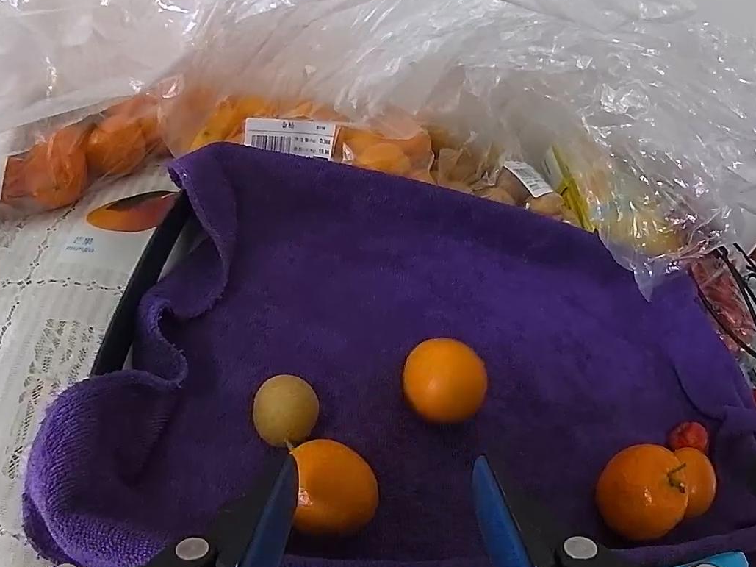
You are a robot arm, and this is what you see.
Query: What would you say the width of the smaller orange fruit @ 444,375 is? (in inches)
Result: 1.3
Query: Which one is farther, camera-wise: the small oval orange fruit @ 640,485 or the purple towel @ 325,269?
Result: purple towel
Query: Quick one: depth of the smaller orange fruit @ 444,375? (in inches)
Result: 6.8
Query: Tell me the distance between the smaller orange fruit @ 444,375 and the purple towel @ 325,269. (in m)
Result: 0.091
